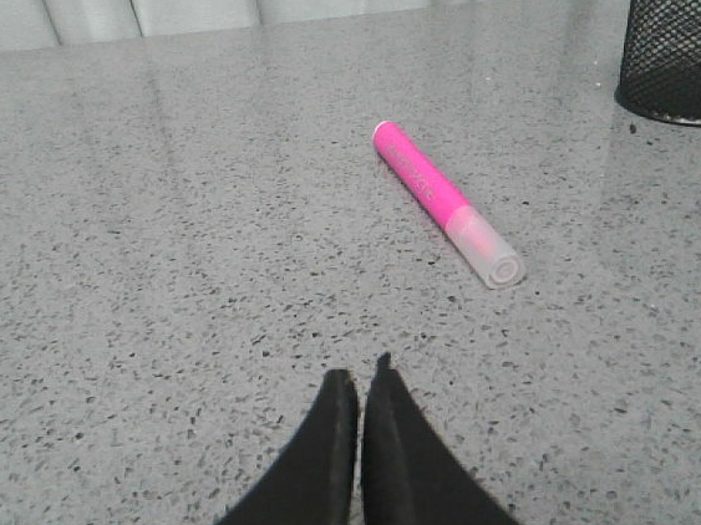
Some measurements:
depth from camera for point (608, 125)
309 millimeters.
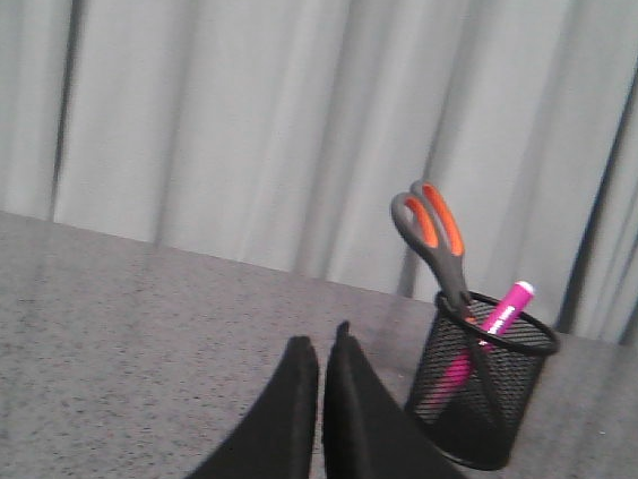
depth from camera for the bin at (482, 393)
389 millimeters.
